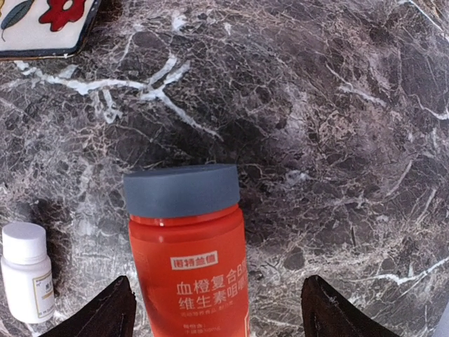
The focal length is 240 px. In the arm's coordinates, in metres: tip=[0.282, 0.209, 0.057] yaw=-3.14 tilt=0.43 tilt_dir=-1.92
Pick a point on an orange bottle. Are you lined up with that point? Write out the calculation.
Orange bottle: at (187, 227)
Going straight down, the gripper lands at: (218, 291)
Error right in the picture ≈ -0.013 m
Error up in the picture ≈ 0.031 m
Picture right, in the arm's axes = (cos(yaw), sin(yaw)) = (cos(-3.14), sin(-3.14)) = (-1.000, -0.002)
Picture up, in the arm's axes = (-sin(yaw), cos(yaw)) = (0.002, -1.000)
Move = error right × picture right + error up × picture up = -0.013 × (-1.000, -0.002) + 0.031 × (0.002, -1.000) = (0.013, -0.031) m
New position = tip + move = (0.282, 0.209) + (0.013, -0.031) = (0.295, 0.178) m
Distance to move = √(0.013² + (-0.031)²) = 0.034 m
Lined up (within 0.02 m)? 0.034 ≥ 0.02, so no
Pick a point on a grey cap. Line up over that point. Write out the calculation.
Grey cap: at (186, 191)
Going straight down, the gripper lands at: (218, 291)
Error right in the picture ≈ -0.013 m
Error up in the picture ≈ 0.045 m
Picture right, in the arm's axes = (cos(yaw), sin(yaw)) = (cos(-3.14), sin(-3.14)) = (-1.000, -0.002)
Picture up, in the arm's axes = (-sin(yaw), cos(yaw)) = (0.002, -1.000)
Move = error right × picture right + error up × picture up = -0.013 × (-1.000, -0.002) + 0.045 × (0.002, -1.000) = (0.013, -0.045) m
New position = tip + move = (0.282, 0.209) + (0.013, -0.045) = (0.295, 0.164) m
Distance to move = √(0.013² + (-0.045)²) = 0.047 m
Lined up before moving (within 0.02 m)? 0.047 ≥ 0.02, so no
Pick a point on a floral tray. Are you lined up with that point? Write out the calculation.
Floral tray: at (39, 28)
Going straight down, the gripper lands at: (218, 291)
Error right in the picture ≈ -0.107 m
Error up in the picture ≈ 0.139 m
Picture right, in the arm's axes = (cos(yaw), sin(yaw)) = (cos(-3.14), sin(-3.14)) = (-1.000, -0.002)
Picture up, in the arm's axes = (-sin(yaw), cos(yaw)) = (0.002, -1.000)
Move = error right × picture right + error up × picture up = -0.107 × (-1.000, -0.002) + 0.139 × (0.002, -1.000) = (0.107, -0.139) m
New position = tip + move = (0.282, 0.209) + (0.107, -0.139) = (0.389, 0.070) m
Distance to move = √(0.107² + (-0.139)²) = 0.175 m
Lined up (within 0.02 m)? 0.175 ≥ 0.02, so no
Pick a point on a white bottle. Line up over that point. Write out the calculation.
White bottle: at (25, 260)
Going straight down, the gripper lands at: (218, 291)
Error right in the picture ≈ -0.105 m
Error up in the picture ≈ 0.002 m
Picture right, in the arm's axes = (cos(yaw), sin(yaw)) = (cos(-3.14), sin(-3.14)) = (-1.000, -0.002)
Picture up, in the arm's axes = (-sin(yaw), cos(yaw)) = (0.002, -1.000)
Move = error right × picture right + error up × picture up = -0.105 × (-1.000, -0.002) + 0.002 × (0.002, -1.000) = (0.105, -0.002) m
New position = tip + move = (0.282, 0.209) + (0.105, -0.002) = (0.387, 0.207) m
Distance to move = √(0.105² + (-0.002)²) = 0.105 m
Lined up before moving (within 0.02 m)? 0.105 ≥ 0.02, so no
